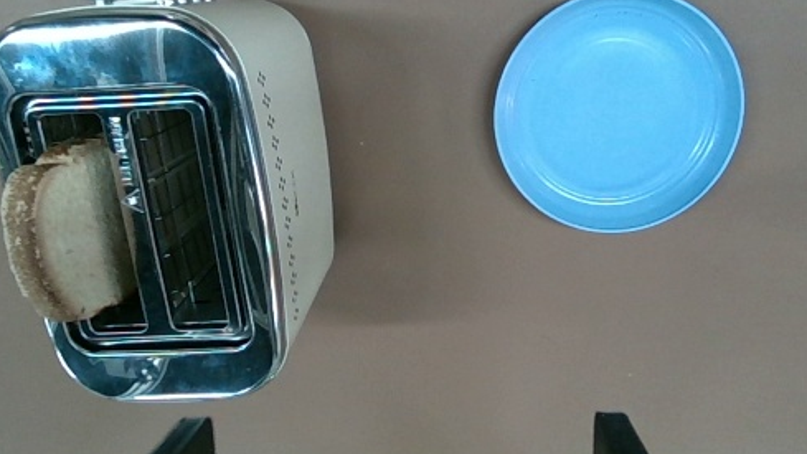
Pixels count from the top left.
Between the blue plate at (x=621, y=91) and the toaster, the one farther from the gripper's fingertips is the blue plate.
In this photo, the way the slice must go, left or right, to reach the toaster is right.
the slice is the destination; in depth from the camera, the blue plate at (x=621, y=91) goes closer
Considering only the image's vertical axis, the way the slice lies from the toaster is down.
